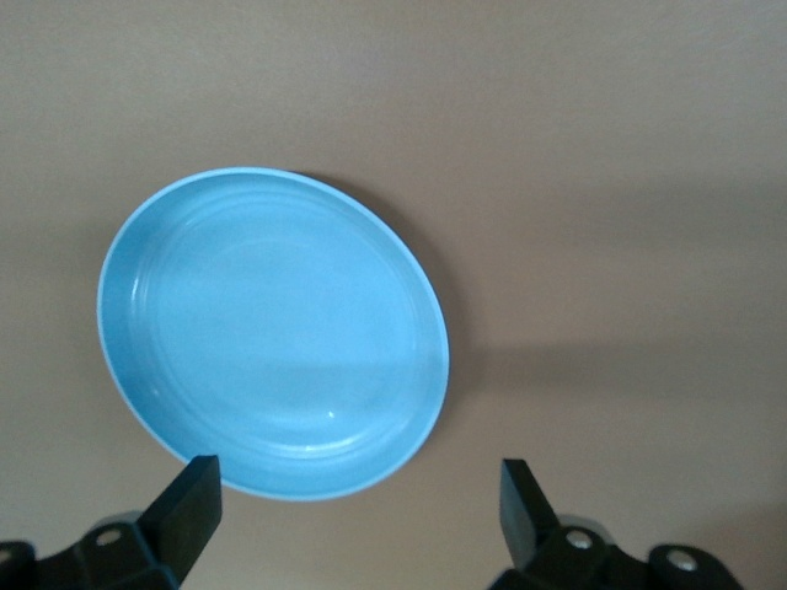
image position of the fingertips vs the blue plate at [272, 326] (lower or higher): Lower
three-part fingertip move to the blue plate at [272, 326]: Left: 6 cm / up: 3 cm / forward: 12 cm
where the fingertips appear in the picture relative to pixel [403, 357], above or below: Below
